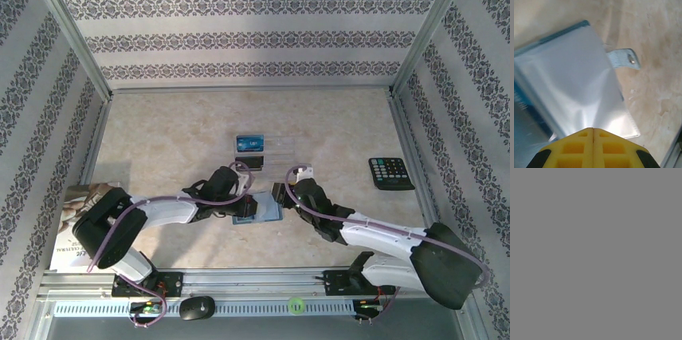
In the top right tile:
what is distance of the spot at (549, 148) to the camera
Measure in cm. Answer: 6.5
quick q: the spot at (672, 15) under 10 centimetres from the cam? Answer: No
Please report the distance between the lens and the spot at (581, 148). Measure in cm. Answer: 7.3
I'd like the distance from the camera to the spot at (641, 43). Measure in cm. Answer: 21.4
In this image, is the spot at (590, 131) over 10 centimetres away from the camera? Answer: No
